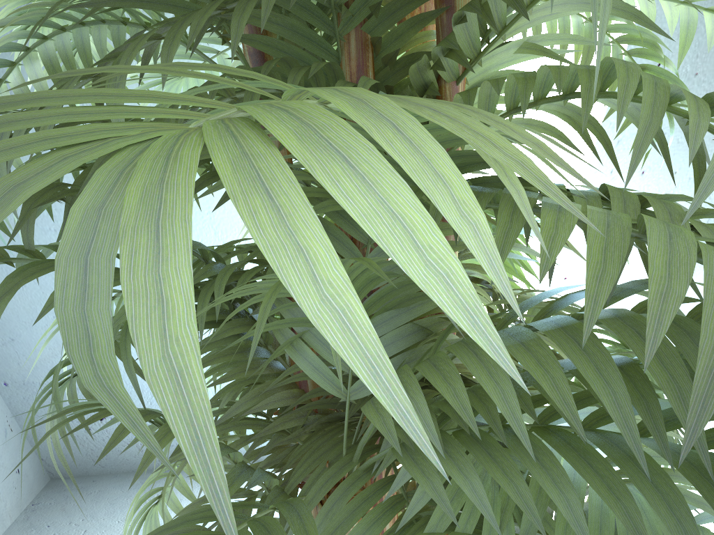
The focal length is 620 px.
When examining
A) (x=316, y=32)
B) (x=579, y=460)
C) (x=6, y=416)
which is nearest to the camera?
(x=579, y=460)

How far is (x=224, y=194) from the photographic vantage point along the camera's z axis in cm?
51

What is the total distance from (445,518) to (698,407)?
8.2 inches

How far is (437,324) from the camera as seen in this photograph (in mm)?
439

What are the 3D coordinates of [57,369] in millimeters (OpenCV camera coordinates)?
(-226, 77, 467)

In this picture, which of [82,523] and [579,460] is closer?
[579,460]

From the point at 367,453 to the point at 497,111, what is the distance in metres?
0.31

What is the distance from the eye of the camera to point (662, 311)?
0.69 ft

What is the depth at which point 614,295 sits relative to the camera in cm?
32

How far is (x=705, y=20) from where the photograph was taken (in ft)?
2.19

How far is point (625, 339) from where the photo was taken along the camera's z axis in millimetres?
262

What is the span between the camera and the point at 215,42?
2.43 feet

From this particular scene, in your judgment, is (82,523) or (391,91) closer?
(391,91)

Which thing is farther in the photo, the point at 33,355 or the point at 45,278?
the point at 33,355

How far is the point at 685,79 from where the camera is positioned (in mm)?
1526

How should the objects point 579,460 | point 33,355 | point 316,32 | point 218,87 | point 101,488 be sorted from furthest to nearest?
point 101,488 > point 33,355 > point 316,32 > point 579,460 > point 218,87

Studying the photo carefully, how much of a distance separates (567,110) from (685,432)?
32 cm

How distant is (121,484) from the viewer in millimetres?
2312

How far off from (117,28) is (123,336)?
1.06 feet

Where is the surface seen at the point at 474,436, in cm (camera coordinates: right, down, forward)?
(7, 9, 34)

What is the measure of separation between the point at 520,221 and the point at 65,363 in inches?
15.2

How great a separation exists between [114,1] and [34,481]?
7.39 feet

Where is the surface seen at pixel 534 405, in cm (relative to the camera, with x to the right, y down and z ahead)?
(10, 8, 35)
